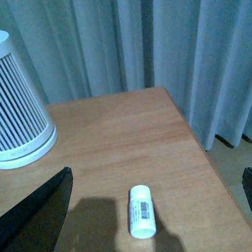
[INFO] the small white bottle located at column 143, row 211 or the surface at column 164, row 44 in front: small white bottle located at column 143, row 211
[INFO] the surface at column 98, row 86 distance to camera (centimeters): 65.9
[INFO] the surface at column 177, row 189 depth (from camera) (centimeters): 28.5
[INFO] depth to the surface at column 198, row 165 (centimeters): 31.3
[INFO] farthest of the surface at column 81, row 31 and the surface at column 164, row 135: surface at column 81, row 31
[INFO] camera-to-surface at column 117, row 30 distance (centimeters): 57.6
